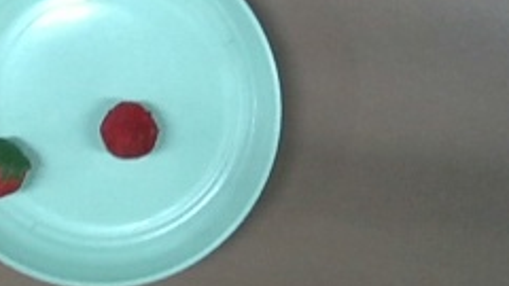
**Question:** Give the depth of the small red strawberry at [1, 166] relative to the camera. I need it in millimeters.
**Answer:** approx. 445 millimeters

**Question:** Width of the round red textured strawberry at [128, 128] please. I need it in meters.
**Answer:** approx. 0.031 meters

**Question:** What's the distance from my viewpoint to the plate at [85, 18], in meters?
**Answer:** approx. 0.458 meters

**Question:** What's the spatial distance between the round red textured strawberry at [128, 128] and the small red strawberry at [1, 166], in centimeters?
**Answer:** approx. 7.2 centimeters

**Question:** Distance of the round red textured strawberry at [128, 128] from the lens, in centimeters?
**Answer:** approx. 44.5 centimeters

